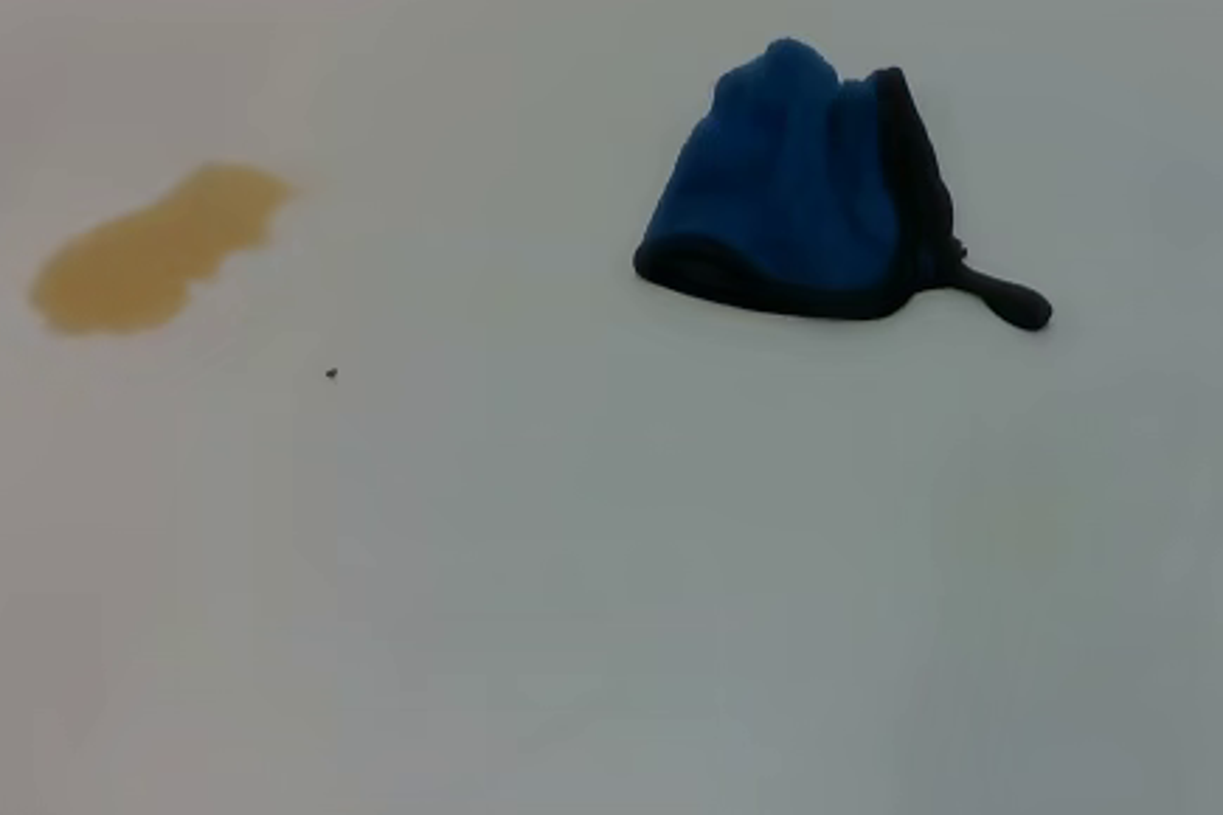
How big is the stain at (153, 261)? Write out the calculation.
True span ≈ 9.6 cm
Opposite edges: (46, 321), (287, 187)
Span in the image = sqrt((287 - 46)^2 + (321 - 187)^2) = 276 px
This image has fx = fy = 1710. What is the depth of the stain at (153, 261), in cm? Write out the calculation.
Distance = focal length * true span / span in the image = 1710 * 9.6 / 276 = 59.5 cm
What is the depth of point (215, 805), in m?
0.503
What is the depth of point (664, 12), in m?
0.692
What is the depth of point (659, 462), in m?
0.574
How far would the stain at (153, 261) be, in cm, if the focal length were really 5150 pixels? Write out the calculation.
Distance = focal length * true span / span in the image = 5150 * 9.6 / 276 = 179.1 cm
